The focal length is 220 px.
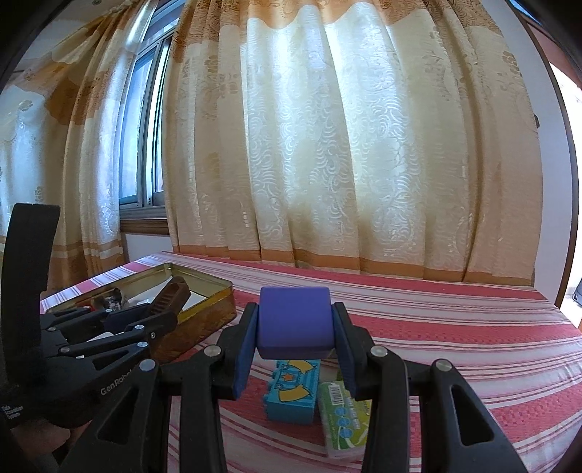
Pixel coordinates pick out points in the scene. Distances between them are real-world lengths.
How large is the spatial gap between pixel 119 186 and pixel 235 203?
827 mm

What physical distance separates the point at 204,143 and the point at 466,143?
63.1cm

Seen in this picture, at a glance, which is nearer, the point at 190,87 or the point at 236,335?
the point at 236,335

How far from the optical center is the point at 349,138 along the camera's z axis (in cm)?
42.0

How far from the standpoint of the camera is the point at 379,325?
29.6 centimetres

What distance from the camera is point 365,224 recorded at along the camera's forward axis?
1.543 ft

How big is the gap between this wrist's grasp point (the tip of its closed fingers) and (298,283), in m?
0.321

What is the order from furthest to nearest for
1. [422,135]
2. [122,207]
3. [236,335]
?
[122,207], [422,135], [236,335]

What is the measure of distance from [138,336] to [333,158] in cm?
43.4

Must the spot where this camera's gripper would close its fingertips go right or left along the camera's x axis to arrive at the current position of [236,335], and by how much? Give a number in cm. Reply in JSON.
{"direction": "left", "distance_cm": 2.5}

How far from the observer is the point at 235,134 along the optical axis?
1.581 feet

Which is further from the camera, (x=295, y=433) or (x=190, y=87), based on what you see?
(x=190, y=87)

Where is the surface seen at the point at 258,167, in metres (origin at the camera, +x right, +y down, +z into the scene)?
(-0.079, -0.187, 0.472)

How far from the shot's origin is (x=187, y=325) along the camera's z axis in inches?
9.33

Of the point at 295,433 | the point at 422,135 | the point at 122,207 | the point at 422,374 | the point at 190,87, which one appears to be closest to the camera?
the point at 422,374

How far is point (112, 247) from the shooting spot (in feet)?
2.503

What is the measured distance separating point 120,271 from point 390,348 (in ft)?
2.143

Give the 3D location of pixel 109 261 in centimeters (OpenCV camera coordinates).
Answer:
(-82.9, 4.9, 75.0)

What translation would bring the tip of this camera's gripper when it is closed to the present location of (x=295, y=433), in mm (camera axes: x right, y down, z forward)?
(1, 116, 11)

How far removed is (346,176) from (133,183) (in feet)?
3.321

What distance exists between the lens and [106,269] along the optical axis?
733mm

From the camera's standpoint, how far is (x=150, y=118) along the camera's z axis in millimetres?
734

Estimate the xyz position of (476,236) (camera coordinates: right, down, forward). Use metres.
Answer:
(0.402, -0.032, 0.368)

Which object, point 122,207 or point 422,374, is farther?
point 122,207

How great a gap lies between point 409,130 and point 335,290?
0.355m

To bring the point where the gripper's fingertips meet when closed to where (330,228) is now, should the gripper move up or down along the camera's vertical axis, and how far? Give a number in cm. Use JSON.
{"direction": "up", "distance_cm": 8.5}

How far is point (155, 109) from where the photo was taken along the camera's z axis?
0.742 m
